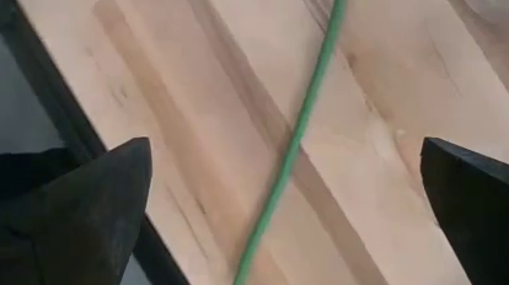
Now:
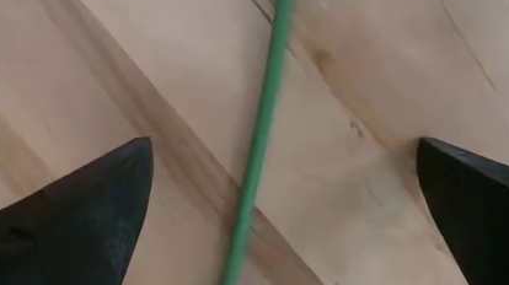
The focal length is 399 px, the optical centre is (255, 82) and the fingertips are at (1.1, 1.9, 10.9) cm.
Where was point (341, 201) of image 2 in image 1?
[354, 149]
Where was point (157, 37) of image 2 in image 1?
[257, 34]
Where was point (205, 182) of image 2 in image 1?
[273, 127]
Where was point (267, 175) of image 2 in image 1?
[310, 128]
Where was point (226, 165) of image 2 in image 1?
[287, 118]
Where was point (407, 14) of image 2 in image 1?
[408, 40]
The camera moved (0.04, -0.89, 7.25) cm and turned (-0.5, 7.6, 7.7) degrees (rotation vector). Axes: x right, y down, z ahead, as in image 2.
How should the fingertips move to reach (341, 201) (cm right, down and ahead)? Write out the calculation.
In image 1: (354, 149)
Lens distortion: small
Without the rotation = (354, 149) rotated by (0.5, -7.6, -7.7) degrees = (307, 134)
Parallax in y = 134 - 201 = -67 px
Pixels from centre = 134 - 82 = 52 px
Depth = (focal length · move down - pixels from centre · move ahead) / parallax = (399 · (-0.89) - 52 · 7.25) / (-67) = (-355.11 - 377) / (-67) = -732.11 / (-67) = 10.9 cm
Right of the camera = (x - centre x) · depth / focal length = (341 - 255) · 10.9 / 399 = 2.3 cm
Down from the camera = (y - centre y) · depth / focal length = (201 - 82) · 10.9 / 399 = 3.3 cm
From the fingertips = (right, down, depth) - fingertips = (2.3, 3.3, 10.9) - (1.1, 1.9, 10.9) = (1.2, 1.4, 0.0) cm
Is that point where the fingertips would close? maybe
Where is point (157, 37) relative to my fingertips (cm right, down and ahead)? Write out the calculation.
In image 1: (257, 34)
Lens distortion: small
Without the rotation = (257, 34) rotated by (0.5, -7.6, -7.7) degrees = (197, 34)
Parallax in x = 197 - 157 = 40 px
Pixels from centre = 197 - 255 = -58 px
Depth = (focal length · move right - pixels from centre · move ahead) / parallax = (399 · 0.04 - (-58) · 7.25) / 40 = (15.96 - (-420.5)) / 40 = 436.46 / 40 = 10.9 cm
Right of the camera = (x - centre x) · depth / focal length = (157 - 255) · 10.9 / 399 = -2.7 cm
Down from the camera = (y - centre y) · depth / focal length = (37 - 82) · 10.9 / 399 = -1.2 cm
From the fingertips = (right, down, depth) - fingertips = (-2.7, -1.2, 10.9) - (1.1, 1.9, 10.9) = (-3.8, -3.1, 0.0) cm
Is that point where the fingertips would close? no
